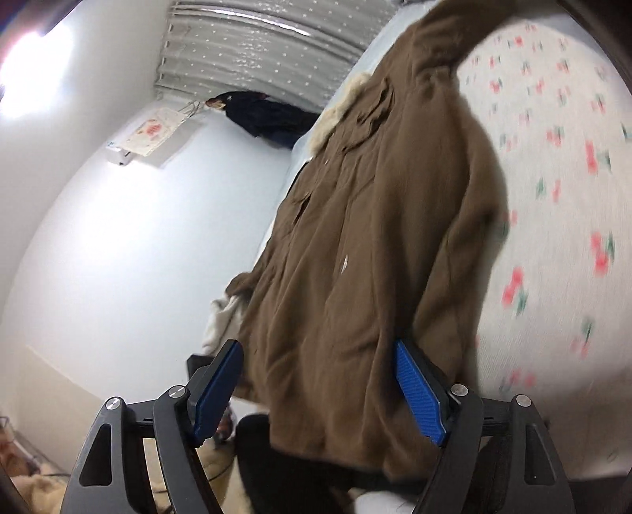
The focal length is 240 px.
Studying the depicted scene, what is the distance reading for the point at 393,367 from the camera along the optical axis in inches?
4.23

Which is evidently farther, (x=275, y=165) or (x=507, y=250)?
(x=275, y=165)

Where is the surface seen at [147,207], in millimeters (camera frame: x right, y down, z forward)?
(-1438, -585, 1643)

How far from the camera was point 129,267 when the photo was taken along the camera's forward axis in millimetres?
1459

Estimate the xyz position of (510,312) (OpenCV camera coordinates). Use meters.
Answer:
(0.079, 0.015, 0.077)

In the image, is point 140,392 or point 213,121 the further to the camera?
point 213,121

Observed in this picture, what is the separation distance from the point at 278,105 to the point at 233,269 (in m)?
1.760

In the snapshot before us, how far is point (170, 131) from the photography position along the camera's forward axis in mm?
1822

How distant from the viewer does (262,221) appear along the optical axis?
205.4 cm

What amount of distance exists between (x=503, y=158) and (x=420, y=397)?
0.128 metres

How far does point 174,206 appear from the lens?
1.757 meters

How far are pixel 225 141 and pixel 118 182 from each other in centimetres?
118.9

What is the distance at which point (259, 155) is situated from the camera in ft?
7.513

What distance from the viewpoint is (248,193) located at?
2089 mm

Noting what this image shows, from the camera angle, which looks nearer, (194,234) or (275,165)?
(194,234)

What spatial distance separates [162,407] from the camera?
0.061m

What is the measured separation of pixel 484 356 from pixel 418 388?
3.4 centimetres
